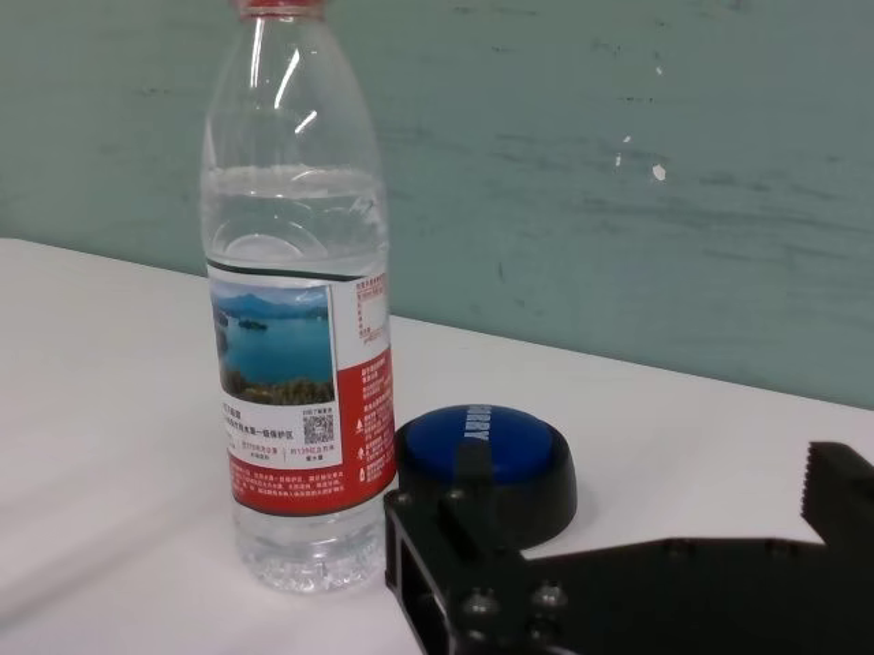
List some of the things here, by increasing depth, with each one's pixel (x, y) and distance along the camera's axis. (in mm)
- clear plastic water bottle: [294, 220]; 260 mm
- blue push button: [520, 444]; 343 mm

